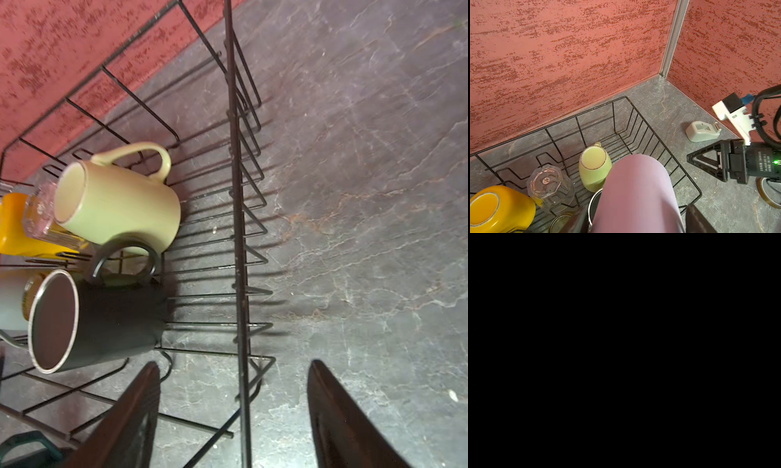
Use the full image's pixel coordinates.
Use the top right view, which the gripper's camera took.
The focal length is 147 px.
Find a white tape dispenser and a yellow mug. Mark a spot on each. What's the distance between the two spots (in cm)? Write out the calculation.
White tape dispenser: at (701, 131), depth ≈ 51.8 cm
Yellow mug: at (494, 212), depth ≈ 24.9 cm
Gap in the image plane ≈ 48.8 cm
Depth gap = 51.8 - 24.9 = 26.9 cm
Straight-line distance = √(gap in the image plane² + depth gap²) = √(48.8² + 26.9²) = 55.7 cm
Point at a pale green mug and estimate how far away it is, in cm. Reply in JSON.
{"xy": [594, 168], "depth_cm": 30.9}
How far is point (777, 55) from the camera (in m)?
0.448
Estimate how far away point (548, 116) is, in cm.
52.1
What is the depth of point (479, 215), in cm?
24.6
